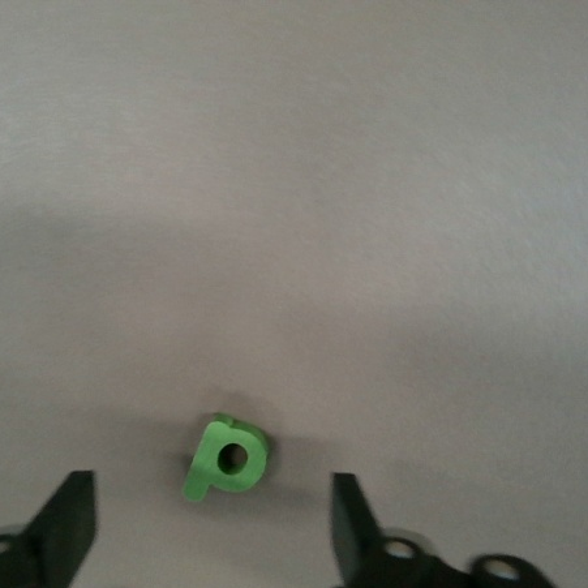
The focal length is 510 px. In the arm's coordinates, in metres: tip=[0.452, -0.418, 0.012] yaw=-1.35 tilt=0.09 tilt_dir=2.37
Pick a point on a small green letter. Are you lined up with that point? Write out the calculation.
Small green letter: at (230, 437)
Where the gripper would land: (217, 491)
Gap right in the picture ≈ 0.006 m
Gap up in the picture ≈ 0.020 m
Picture right, in the arm's axes = (cos(yaw), sin(yaw)) = (cos(-1.35), sin(-1.35)) = (0.219, -0.976)
Picture up, in the arm's axes = (-sin(yaw), cos(yaw)) = (0.976, 0.219)
Move = gap right * picture right + gap up * picture up = 0.006 * (0.219, -0.976) + 0.020 * (0.976, 0.219) = (0.021, -0.001) m
Goal = tip + move = (0.452, -0.418) + (0.021, -0.001) = (0.473, -0.419) m
Distance to move = sqrt(0.021^2 + (-0.001)^2) = 0.021 m
Lined up (within 0.02 m)? 0.021 >= 0.02, so no
